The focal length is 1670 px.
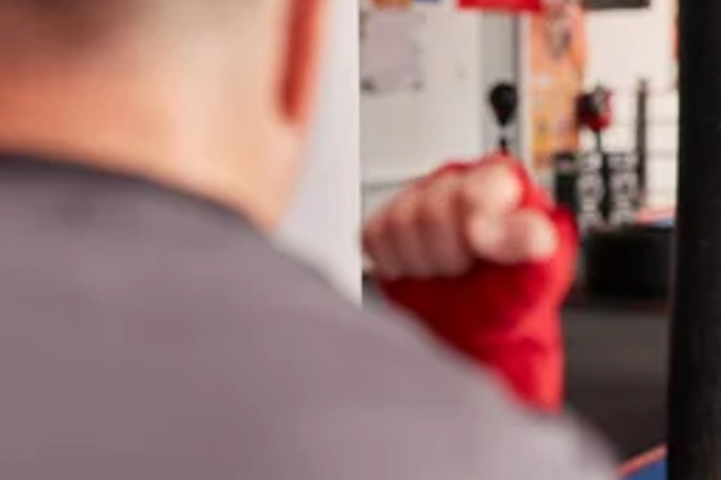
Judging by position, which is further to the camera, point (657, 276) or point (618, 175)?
point (618, 175)

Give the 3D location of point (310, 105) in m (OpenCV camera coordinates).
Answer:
(-0.02, -0.07, 0.83)

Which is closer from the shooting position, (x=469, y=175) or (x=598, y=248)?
(x=469, y=175)

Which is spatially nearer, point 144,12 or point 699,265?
point 144,12

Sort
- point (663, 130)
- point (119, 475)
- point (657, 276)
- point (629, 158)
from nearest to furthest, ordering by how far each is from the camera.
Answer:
point (119, 475)
point (657, 276)
point (629, 158)
point (663, 130)

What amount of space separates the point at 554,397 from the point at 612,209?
40.0 feet

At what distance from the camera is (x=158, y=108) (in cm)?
76

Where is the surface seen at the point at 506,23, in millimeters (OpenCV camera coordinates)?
(1220, -1809, 13884)

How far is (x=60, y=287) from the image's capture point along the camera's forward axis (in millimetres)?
698

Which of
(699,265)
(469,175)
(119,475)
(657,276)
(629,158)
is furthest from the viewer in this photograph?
(629,158)

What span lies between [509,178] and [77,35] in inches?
13.4

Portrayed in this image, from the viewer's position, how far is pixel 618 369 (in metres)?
7.72

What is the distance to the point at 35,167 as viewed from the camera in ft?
2.47

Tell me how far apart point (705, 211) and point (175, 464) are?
2.81 meters

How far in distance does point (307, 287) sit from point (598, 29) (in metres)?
15.5

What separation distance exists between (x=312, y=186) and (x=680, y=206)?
1363 millimetres

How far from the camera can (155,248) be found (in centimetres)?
72

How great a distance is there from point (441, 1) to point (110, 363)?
12228 mm

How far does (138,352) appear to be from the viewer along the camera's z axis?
69 centimetres

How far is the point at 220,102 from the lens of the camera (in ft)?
2.56

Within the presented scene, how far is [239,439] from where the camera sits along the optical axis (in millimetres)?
669

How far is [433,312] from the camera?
105cm

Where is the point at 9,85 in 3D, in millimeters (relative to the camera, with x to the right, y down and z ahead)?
(-157, -70, 763)
